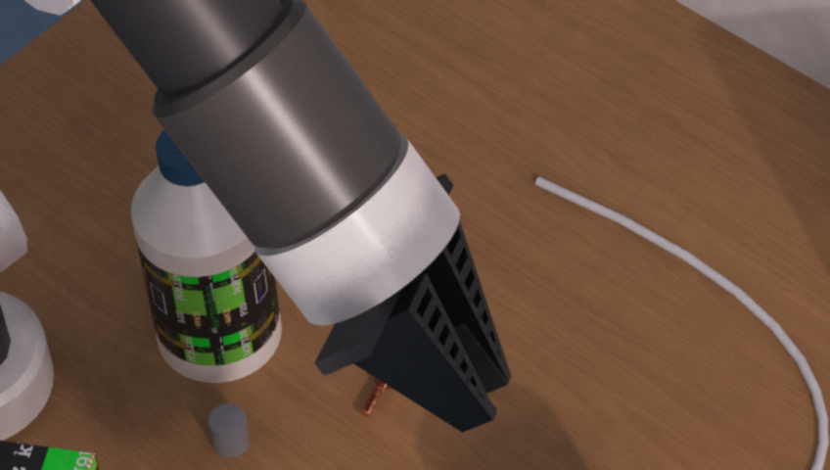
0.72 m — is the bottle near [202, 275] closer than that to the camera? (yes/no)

No

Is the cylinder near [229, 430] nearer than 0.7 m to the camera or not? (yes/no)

No

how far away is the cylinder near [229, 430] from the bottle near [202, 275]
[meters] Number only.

0.08

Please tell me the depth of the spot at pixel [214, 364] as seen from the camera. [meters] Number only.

1.23

